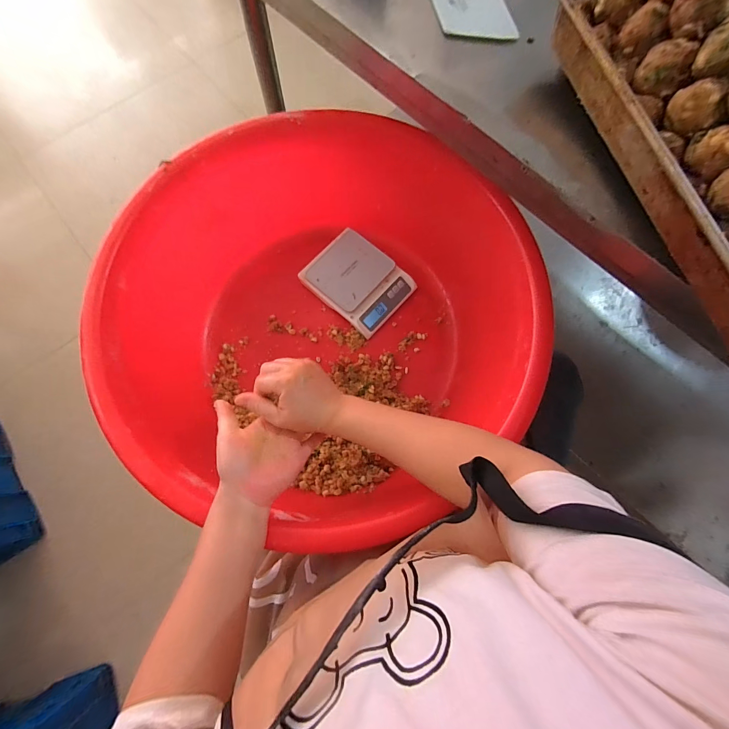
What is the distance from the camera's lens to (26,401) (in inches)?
45.66

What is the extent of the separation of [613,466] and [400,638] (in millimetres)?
893

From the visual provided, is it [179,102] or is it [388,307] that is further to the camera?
[179,102]

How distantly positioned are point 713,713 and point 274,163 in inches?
28.07

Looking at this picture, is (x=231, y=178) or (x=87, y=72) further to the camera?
(x=87, y=72)

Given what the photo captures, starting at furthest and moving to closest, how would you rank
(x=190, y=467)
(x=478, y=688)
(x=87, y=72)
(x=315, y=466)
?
(x=87, y=72)
(x=315, y=466)
(x=190, y=467)
(x=478, y=688)

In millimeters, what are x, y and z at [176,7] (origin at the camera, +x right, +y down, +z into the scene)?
(-827, -1566, 1472)

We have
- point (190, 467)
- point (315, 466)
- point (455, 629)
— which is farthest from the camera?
point (315, 466)

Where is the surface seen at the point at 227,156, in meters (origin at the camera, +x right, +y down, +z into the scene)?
(-0.218, -0.331, 0.534)

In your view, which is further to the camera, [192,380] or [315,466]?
[192,380]

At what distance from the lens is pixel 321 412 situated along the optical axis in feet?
1.31

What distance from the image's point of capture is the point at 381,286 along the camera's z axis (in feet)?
2.09

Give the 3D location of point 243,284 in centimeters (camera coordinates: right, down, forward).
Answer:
(-24.2, -16.0, 66.9)

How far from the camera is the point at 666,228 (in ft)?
1.01

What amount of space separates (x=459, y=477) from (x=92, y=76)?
226.9cm

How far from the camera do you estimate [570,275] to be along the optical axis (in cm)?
95.5

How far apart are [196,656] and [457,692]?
0.26 metres

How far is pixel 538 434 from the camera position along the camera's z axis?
1.673ft

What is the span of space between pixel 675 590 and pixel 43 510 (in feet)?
4.50

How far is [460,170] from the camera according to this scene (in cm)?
51.2

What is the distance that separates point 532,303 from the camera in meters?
0.47

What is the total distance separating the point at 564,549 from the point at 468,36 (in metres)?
0.55

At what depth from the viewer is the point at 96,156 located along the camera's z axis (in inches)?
49.96
